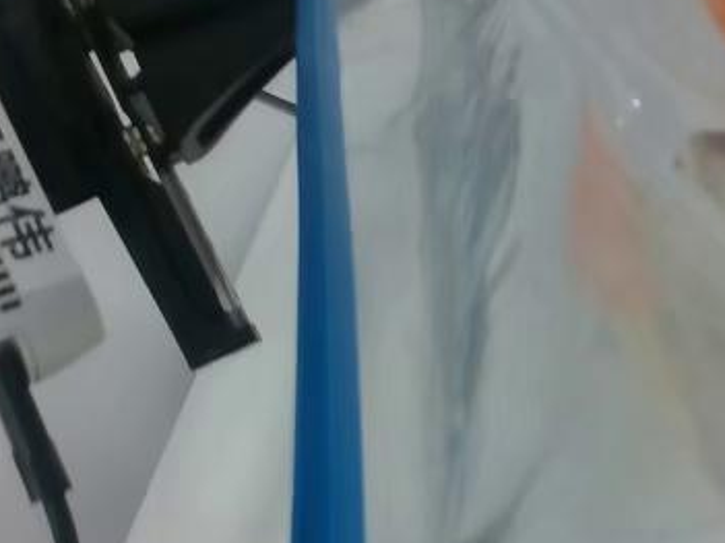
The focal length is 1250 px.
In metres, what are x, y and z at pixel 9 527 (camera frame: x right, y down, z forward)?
(-0.247, 0.180, 0.889)

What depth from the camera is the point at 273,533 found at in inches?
22.13

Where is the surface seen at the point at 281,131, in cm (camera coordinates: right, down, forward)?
(-4.8, -8.4, 76.2)

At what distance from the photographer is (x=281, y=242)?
70.2 cm

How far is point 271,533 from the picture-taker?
565 millimetres

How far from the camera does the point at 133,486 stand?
873 mm

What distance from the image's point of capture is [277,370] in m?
0.629

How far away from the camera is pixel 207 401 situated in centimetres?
72.1

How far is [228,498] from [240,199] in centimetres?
21.3

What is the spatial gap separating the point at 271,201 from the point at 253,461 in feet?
0.617

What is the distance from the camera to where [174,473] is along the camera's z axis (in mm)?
733

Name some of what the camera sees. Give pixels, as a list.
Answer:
- strip (323, 349)

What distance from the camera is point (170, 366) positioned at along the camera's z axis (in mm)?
823
